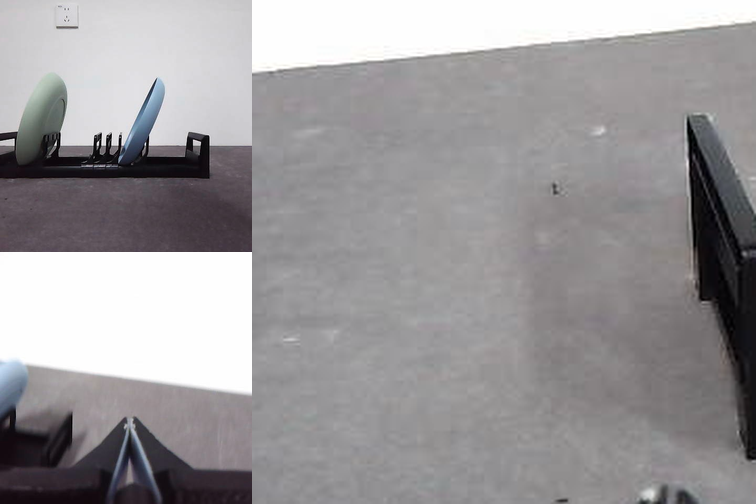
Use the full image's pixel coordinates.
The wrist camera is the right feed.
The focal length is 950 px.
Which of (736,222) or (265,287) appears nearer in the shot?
(736,222)

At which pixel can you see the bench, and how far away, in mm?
(296, 373), 393 mm

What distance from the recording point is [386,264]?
18.31 inches

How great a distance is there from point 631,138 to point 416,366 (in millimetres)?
239

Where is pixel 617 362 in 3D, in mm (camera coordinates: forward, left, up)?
(365, -43, -43)

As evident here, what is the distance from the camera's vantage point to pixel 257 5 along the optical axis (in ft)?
2.482

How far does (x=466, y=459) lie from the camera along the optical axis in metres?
0.329

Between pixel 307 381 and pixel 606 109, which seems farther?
pixel 606 109

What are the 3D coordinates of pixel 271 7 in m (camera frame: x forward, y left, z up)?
(0.757, 0.166, 0.177)

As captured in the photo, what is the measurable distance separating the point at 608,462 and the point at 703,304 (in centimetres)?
10.5

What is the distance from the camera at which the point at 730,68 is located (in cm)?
64.9

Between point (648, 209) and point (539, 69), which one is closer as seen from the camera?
point (648, 209)

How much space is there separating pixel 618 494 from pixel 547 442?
3.8 cm

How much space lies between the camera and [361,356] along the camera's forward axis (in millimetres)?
396

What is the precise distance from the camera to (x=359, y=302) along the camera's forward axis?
437 millimetres

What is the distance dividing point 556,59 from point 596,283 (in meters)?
0.332

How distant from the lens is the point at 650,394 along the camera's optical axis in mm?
344

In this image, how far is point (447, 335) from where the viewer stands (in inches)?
15.79
